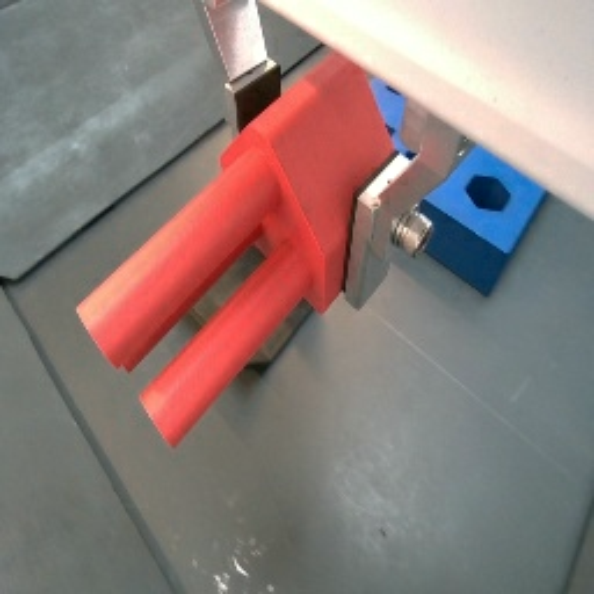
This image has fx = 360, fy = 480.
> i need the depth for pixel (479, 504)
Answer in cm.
27.7 centimeters.
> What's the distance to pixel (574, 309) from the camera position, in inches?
13.8 inches.
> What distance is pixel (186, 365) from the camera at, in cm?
11.1 centimeters.
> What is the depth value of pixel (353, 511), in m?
0.281 meters.
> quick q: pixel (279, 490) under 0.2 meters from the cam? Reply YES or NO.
NO.
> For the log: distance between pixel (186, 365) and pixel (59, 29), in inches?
19.3 inches.
